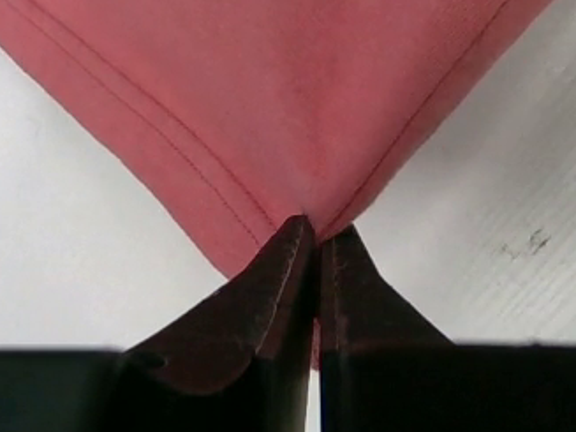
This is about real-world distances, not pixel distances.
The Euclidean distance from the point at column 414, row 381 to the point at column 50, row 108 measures 28.0 cm.
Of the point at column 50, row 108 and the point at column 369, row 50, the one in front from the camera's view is the point at column 369, row 50.
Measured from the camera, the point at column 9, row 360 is 3.6 cm away.
